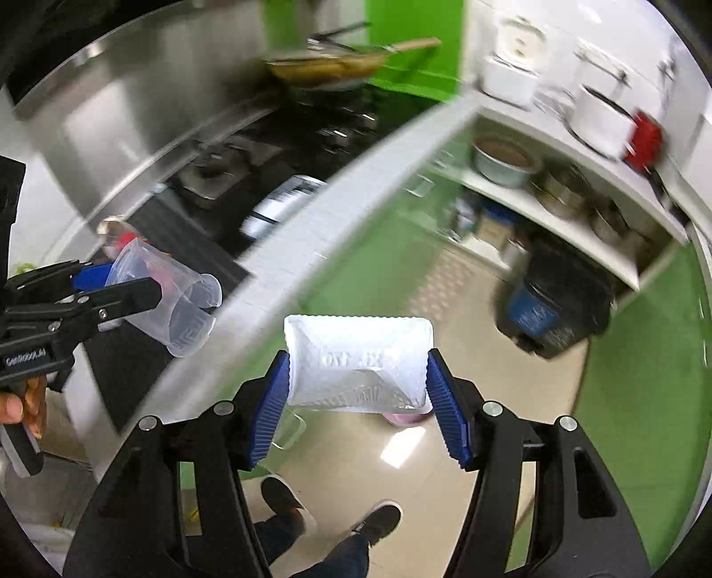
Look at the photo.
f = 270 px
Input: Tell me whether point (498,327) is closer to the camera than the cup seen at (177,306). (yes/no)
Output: No
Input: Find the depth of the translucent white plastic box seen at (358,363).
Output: 10.4 cm
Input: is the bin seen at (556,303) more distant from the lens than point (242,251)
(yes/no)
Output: Yes
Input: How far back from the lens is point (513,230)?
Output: 106.3 cm
